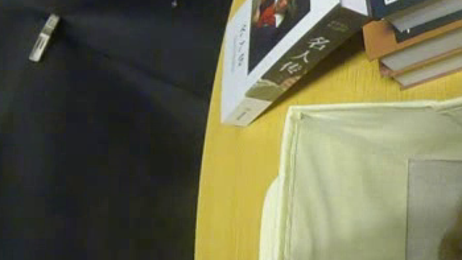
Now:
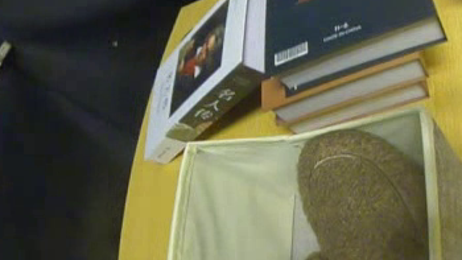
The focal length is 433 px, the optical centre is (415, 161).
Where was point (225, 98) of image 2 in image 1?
[316, 47]
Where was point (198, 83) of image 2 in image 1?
[282, 33]
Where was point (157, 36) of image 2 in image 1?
out of view
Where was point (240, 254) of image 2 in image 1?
[352, 228]
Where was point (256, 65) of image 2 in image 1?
[357, 6]
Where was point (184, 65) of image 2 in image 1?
[260, 15]
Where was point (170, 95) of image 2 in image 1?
[247, 50]
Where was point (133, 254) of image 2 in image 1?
[215, 228]
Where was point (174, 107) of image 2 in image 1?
[254, 62]
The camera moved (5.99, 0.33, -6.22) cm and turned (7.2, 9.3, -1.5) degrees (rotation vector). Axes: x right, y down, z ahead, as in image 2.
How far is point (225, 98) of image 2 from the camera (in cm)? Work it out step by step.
Match in image 1: (316, 47)
Lens distortion: too large to triangulate
Depth ~ 45.8 cm
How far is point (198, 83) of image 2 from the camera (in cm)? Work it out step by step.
Match in image 1: (282, 33)
Lens distortion: too large to triangulate
Depth ~ 46.9 cm
